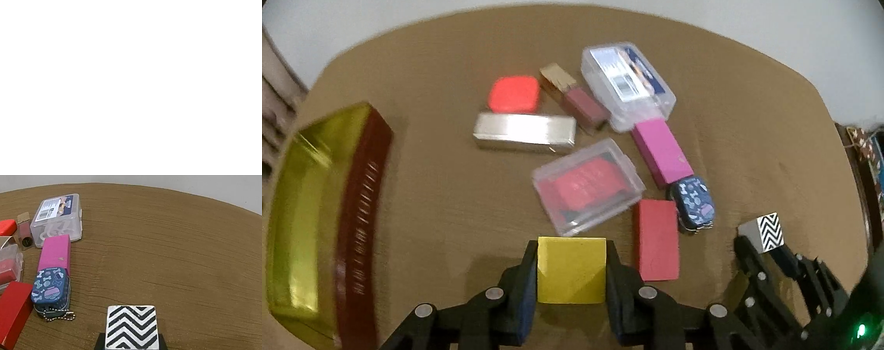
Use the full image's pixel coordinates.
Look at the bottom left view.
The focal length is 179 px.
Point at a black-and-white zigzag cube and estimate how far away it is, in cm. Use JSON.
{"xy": [132, 330], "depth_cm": 10.3}
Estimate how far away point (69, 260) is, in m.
0.161
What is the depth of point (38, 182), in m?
0.346
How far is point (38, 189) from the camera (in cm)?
33.7
